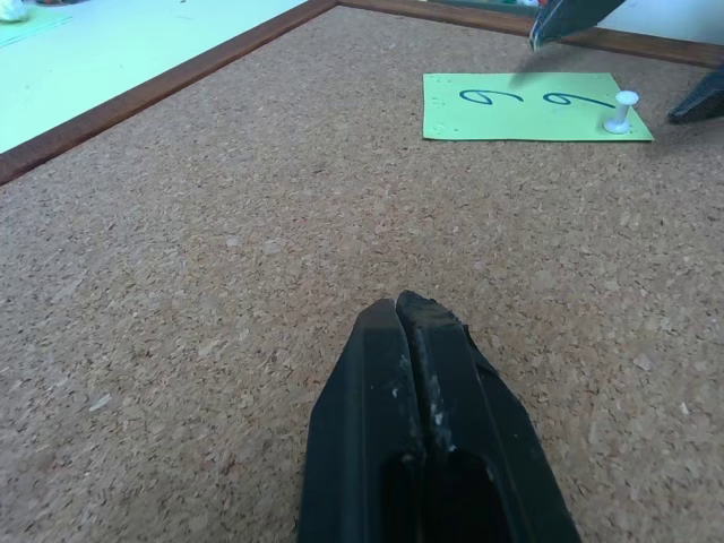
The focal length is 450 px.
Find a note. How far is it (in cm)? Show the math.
Pixel: (520, 108)
Edge pixels: (423, 107), (632, 107)
Size in pixels = 632 − 423 = 209 px
Actual size ≈ 7.1 cm
Depth = focal length × actual size / size in pixels = 450 × 7.1 / 209 = 15.3 cm
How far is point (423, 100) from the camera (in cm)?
17.4
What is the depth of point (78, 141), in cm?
17.6
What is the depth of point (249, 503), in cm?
8.4
